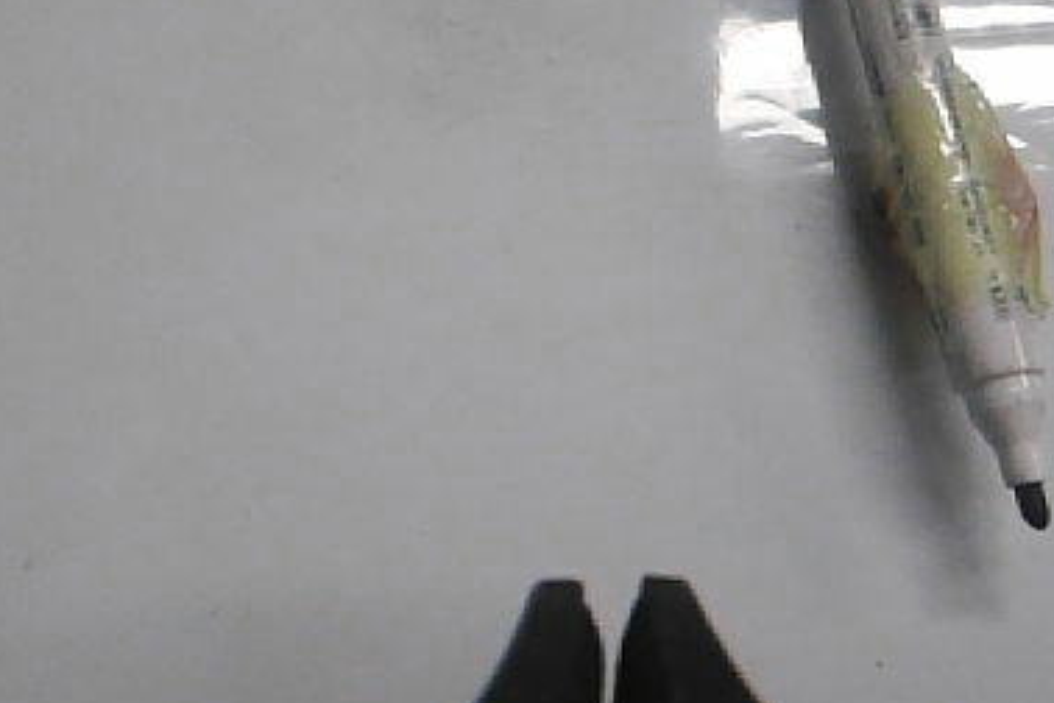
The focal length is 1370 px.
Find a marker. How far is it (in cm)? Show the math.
Pixel: (946, 174)
Opposite edges: (889, 221), (1020, 167)
Apparent size = √((1020 - 889)² + (221 - 167)²) = 142 px
True size ≈ 2.7 cm
Distance from the camera = focal length · true size / apparent size = 1370 · 2.7 / 142 = 26.0 cm
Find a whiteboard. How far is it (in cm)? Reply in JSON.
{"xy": [288, 232], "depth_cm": 26.7}
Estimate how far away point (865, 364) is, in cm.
26.0
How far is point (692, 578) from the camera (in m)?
0.247
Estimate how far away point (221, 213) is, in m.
0.268
